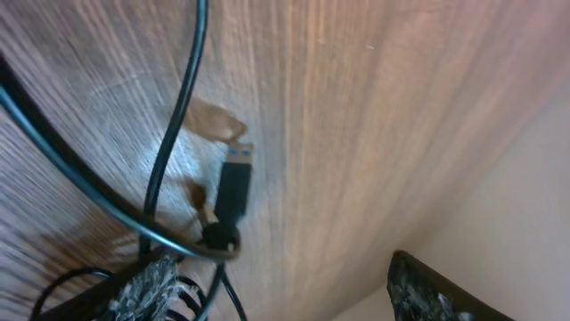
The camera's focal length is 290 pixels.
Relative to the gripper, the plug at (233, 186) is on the left.
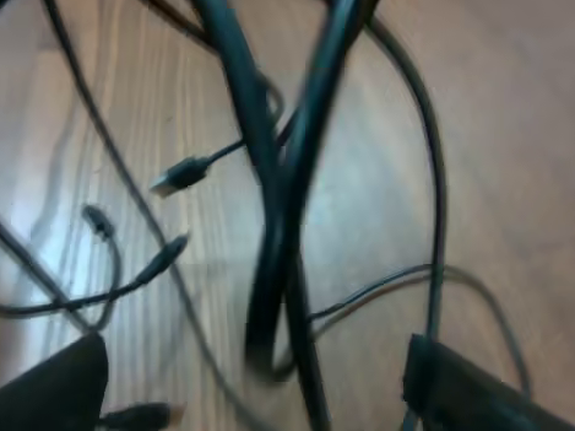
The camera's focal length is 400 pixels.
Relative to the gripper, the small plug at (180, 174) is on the left.
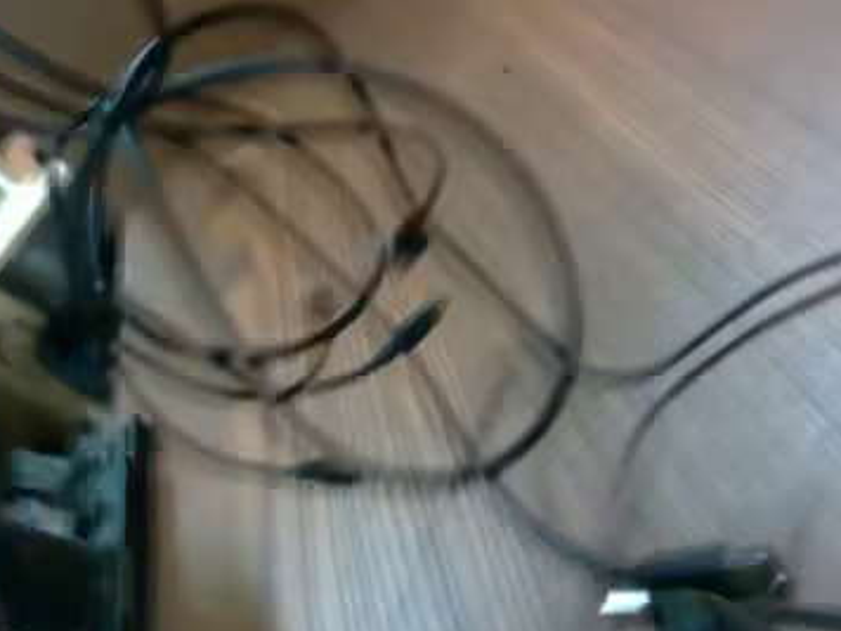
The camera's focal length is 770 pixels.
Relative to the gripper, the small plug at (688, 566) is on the right.
